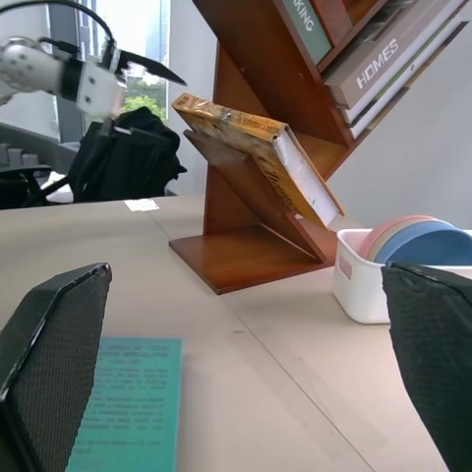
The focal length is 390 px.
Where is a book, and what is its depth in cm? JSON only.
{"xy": [265, 138], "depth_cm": 36.0}
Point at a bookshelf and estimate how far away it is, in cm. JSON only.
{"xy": [275, 29], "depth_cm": 43.0}
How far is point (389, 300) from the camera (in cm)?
9.9
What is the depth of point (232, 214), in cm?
67.1
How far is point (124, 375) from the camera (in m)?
0.317
